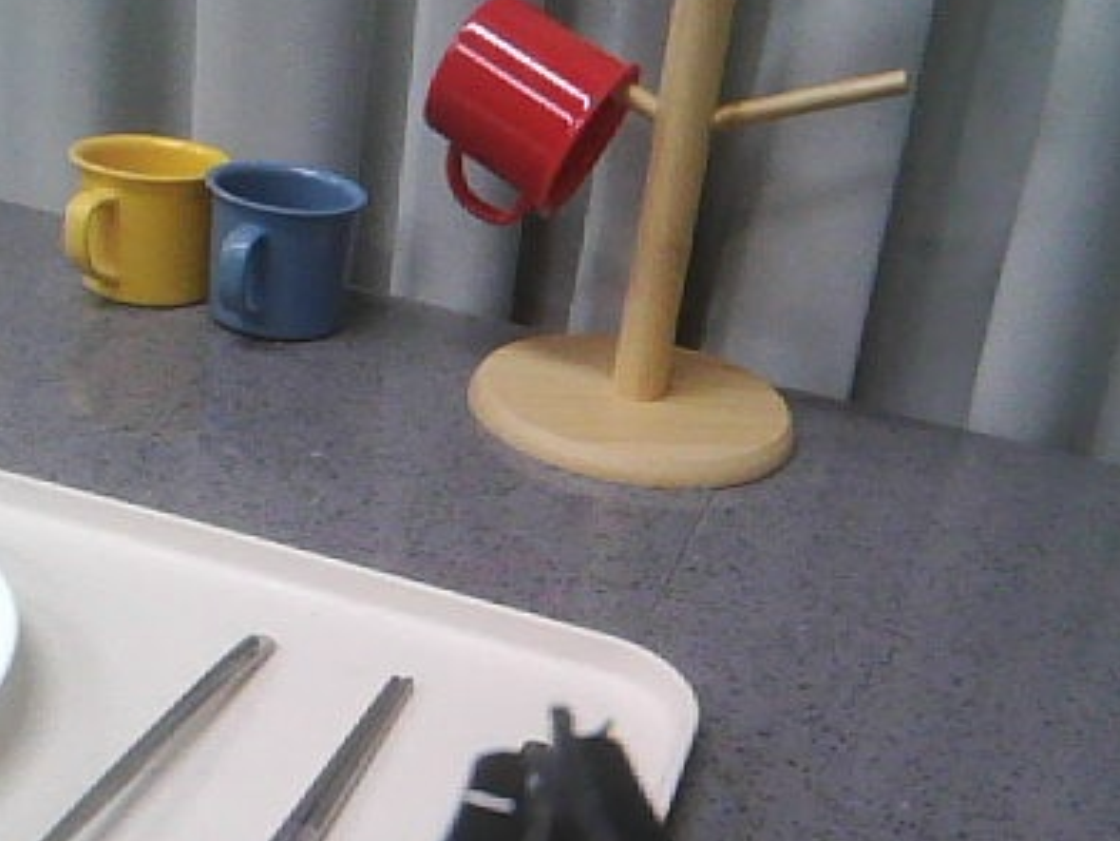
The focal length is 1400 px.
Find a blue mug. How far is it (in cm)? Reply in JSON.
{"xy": [283, 229], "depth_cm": 63.8}
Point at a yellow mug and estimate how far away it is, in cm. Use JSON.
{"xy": [135, 218], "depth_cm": 66.6}
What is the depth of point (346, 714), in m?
0.406
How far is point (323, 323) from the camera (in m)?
0.678
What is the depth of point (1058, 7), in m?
0.610
